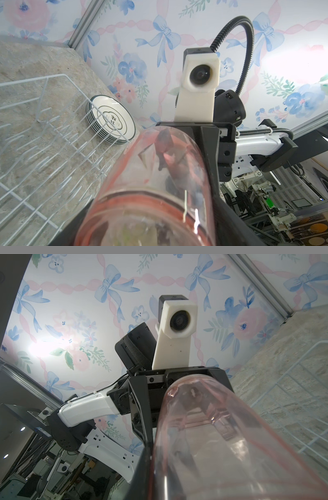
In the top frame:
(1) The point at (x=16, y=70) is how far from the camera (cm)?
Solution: About 35.0cm from the camera.
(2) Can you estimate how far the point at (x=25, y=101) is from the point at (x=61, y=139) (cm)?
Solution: ~11.8cm
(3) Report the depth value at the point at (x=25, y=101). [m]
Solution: The camera is 0.316m from the point at (x=25, y=101).
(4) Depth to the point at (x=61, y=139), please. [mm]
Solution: Roughly 347mm from the viewpoint.
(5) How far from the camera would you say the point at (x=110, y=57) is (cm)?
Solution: The depth is 68.5cm.
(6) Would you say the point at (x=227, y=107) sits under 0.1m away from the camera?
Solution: Nope.
